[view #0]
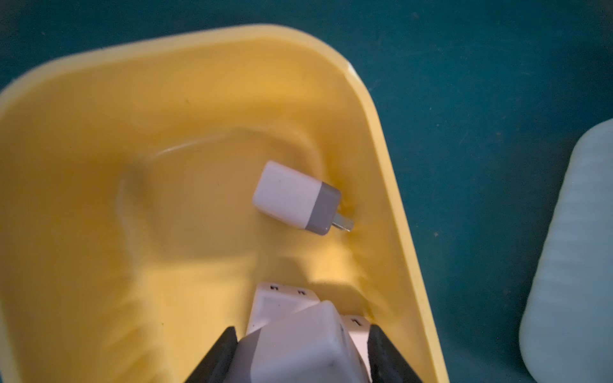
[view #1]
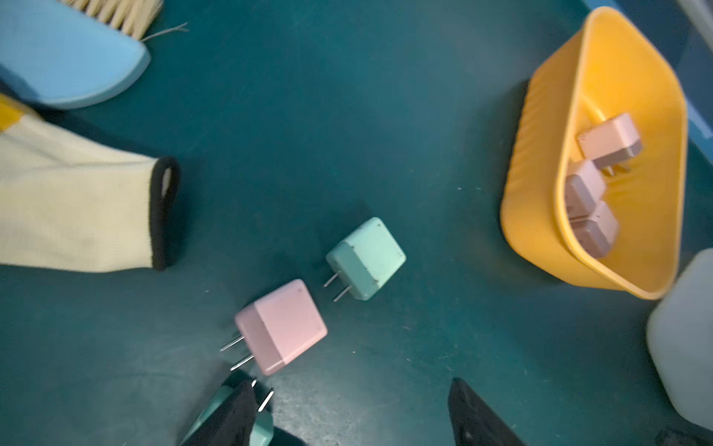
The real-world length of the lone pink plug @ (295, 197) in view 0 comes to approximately 2.6 inches.
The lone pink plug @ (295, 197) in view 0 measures 1.1 inches across.
